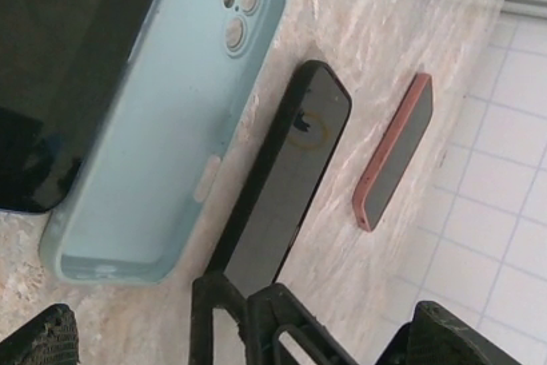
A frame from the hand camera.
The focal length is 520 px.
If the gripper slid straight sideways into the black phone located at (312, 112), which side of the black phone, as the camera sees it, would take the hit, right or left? left
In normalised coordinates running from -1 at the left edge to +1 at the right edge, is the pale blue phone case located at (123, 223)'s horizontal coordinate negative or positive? negative
